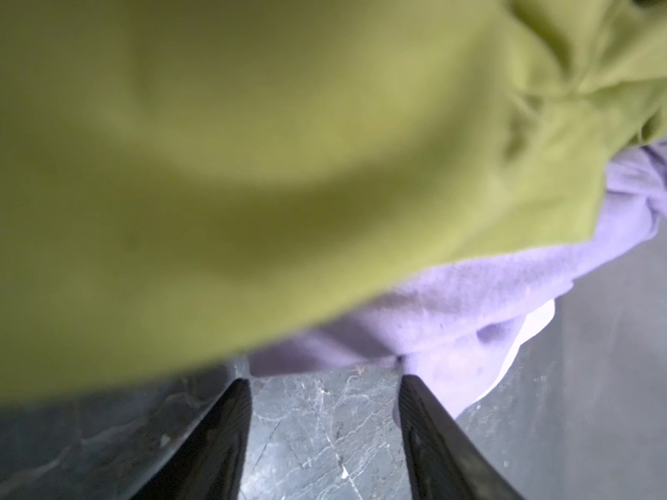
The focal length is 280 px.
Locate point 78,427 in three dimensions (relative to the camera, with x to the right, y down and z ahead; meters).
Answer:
(-0.067, 0.043, 0.073)

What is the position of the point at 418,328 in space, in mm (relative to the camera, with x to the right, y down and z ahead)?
(26, 23, 89)

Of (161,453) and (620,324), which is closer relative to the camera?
(161,453)

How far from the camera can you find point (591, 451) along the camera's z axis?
577mm

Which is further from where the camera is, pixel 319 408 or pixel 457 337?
pixel 319 408

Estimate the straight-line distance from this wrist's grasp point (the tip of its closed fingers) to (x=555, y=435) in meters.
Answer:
0.605

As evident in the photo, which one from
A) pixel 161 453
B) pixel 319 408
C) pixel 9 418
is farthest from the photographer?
pixel 319 408

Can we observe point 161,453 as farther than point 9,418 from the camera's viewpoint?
Yes

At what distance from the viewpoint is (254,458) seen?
0.108 meters

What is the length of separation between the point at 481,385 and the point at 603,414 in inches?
27.23

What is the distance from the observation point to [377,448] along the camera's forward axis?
0.160 metres

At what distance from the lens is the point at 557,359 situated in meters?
0.532

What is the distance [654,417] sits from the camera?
532mm

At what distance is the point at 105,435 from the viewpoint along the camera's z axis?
0.252 feet

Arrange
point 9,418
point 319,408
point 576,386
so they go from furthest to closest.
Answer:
point 576,386, point 319,408, point 9,418

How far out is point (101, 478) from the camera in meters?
0.077

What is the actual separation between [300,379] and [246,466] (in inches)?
1.33

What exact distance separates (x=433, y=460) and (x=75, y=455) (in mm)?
93

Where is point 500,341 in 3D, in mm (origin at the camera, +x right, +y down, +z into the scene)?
(68, 34, 117)

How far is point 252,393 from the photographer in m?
0.108

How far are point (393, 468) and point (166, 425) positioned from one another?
139 millimetres

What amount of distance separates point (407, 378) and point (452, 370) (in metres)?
0.027

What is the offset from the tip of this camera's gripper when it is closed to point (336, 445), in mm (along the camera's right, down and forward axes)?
(4, 40, 42)

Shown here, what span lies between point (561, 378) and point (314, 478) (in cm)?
62.3

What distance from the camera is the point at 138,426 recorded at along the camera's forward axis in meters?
0.082

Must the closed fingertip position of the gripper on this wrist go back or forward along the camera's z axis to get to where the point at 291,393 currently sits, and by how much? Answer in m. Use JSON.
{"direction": "forward", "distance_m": 0.024}

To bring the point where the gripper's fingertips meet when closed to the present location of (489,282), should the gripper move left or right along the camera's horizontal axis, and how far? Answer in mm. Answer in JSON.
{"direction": "right", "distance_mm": 56}
